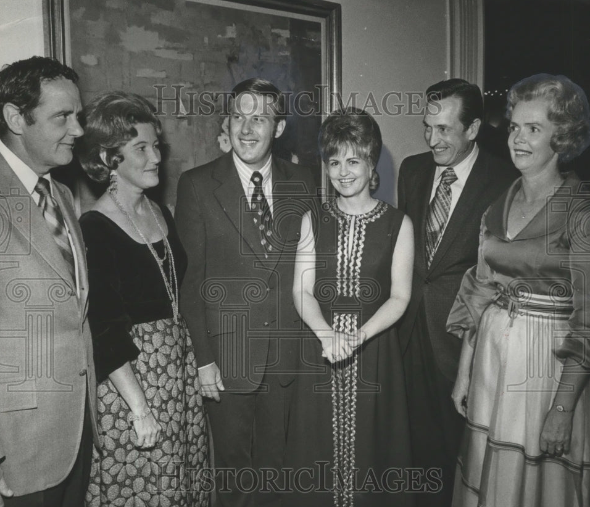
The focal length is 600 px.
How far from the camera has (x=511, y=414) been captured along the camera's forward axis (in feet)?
7.32

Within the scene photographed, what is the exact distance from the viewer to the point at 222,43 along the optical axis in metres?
2.28

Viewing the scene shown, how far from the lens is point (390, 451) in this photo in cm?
230

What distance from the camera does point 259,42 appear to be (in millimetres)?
2301

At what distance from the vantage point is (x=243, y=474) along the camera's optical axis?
231 cm

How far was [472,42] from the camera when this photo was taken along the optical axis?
2.36 meters

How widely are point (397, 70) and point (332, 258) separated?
0.78 metres

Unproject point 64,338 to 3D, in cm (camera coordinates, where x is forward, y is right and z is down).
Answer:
(212, -82, 30)

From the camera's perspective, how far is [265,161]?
2281 mm

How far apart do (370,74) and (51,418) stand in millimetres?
1726

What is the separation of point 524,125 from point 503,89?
7.0 inches

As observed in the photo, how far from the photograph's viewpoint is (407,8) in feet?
7.71

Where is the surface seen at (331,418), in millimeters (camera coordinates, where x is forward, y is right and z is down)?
(2284, 138, 630)

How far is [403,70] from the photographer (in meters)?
2.32

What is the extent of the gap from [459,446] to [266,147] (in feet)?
4.54

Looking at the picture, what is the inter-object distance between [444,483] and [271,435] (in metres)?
0.71

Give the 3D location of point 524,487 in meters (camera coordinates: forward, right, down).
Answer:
(2.22, 0.85, 0.86)

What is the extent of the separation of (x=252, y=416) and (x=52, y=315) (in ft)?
2.71
